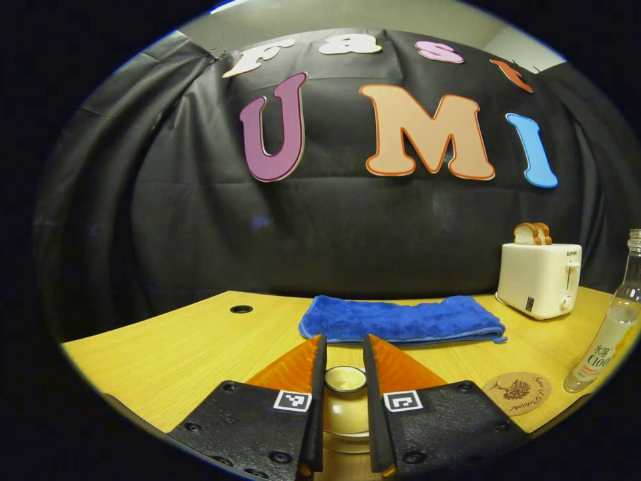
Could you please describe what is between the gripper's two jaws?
A round, pale object
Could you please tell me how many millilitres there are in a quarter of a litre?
There are 250 millilitres in a quarter of a litre.
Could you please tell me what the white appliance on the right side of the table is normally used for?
It is normally used for toasting slices of bread.
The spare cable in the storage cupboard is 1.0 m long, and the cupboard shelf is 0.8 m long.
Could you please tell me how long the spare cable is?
1.0 m
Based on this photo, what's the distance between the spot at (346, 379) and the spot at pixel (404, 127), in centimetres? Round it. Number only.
55
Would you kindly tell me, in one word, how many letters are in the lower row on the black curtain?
Three
